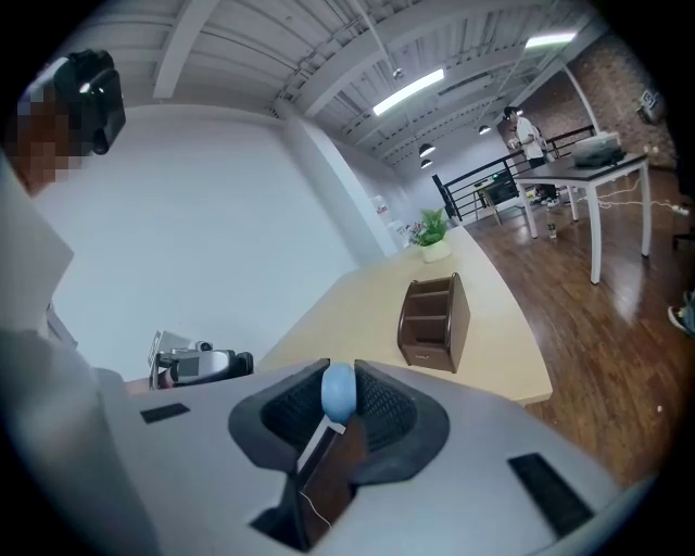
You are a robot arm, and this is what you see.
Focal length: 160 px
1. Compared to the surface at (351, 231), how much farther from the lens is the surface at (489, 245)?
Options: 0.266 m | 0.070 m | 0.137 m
0.266 m
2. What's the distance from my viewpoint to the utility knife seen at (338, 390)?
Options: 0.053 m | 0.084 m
0.084 m
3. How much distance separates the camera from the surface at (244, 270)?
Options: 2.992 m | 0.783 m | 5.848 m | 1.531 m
0.783 m
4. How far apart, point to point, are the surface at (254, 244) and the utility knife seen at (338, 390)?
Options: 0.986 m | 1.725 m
0.986 m
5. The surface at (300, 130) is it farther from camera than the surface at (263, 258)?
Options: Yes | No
Yes
